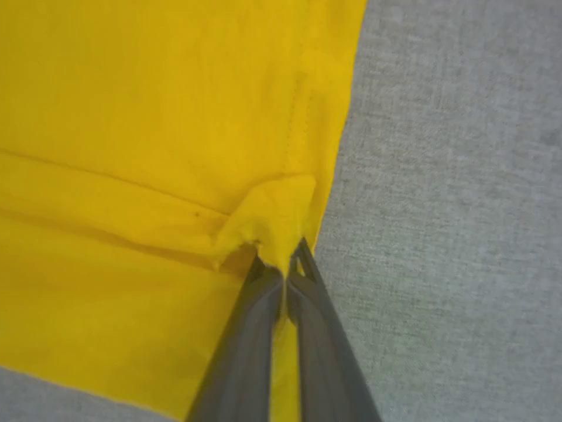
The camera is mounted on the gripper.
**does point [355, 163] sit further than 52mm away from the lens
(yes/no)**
Yes

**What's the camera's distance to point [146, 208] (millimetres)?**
About 91mm.

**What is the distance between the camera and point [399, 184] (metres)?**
Roughly 0.094m from the viewpoint.

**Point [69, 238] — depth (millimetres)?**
The depth is 92mm.

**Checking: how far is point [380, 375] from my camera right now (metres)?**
About 0.104m.

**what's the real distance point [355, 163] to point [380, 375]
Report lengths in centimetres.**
That's roughly 7.6cm.

